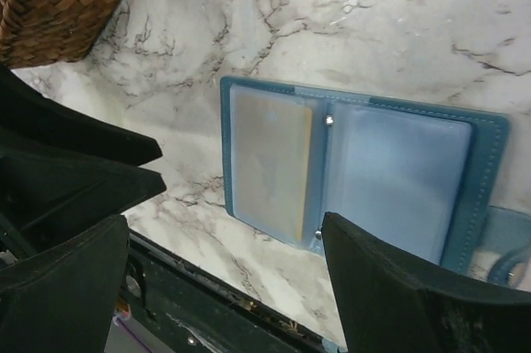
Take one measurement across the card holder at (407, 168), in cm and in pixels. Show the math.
Physical size ≈ 15.4 cm
Edge pixels: (223, 157), (489, 195)
Size in pixels = √((489 - 223)² + (195 - 157)²) = 269 px
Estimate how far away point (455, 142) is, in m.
0.147
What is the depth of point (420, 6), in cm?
14.9
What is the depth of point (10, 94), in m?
0.204
